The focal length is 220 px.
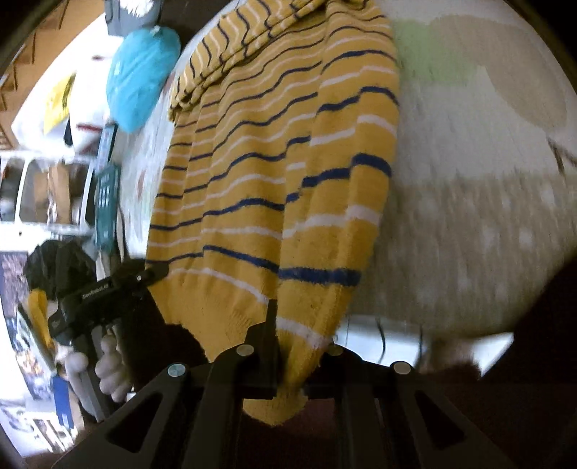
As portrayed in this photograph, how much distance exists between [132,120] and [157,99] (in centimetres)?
11.1

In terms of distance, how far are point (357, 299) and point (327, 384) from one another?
3.39 inches

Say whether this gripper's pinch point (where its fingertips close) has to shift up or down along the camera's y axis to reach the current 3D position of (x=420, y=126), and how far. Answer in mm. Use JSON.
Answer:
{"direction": "up", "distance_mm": 110}

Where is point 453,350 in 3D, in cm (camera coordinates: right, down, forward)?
(10.9, 6.5, 10.2)

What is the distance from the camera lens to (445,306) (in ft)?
0.343

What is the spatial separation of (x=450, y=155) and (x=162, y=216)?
0.937 feet

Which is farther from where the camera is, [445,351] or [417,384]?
[445,351]

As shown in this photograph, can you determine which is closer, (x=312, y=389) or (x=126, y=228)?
(x=312, y=389)

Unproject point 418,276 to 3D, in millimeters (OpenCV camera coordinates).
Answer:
(79, 16, 114)

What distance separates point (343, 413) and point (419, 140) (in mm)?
137

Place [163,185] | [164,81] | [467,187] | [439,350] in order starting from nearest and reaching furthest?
[467,187] < [439,350] < [163,185] < [164,81]

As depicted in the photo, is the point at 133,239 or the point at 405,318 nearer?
the point at 405,318

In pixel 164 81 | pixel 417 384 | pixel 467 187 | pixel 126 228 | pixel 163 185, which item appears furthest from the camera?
pixel 126 228

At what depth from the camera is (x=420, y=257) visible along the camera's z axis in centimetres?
11.1

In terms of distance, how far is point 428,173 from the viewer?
0.101m

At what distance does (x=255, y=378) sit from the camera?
6.9 cm

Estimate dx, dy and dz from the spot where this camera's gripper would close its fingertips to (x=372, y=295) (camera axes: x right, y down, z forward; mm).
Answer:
(57, -6, 7)

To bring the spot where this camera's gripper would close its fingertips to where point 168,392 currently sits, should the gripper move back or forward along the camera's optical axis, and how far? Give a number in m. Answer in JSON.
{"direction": "back", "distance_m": 0.075}

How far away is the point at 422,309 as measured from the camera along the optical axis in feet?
0.378

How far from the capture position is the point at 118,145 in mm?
633

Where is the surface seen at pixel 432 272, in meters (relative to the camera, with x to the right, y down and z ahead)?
(0.085, 0.013, 0.108)

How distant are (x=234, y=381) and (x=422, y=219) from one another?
0.394ft

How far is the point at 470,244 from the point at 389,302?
64mm

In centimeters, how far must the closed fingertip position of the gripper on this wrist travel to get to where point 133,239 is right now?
59.0

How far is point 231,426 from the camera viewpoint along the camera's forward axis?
4.5cm

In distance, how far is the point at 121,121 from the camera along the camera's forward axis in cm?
50.1

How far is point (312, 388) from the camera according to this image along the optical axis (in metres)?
0.067
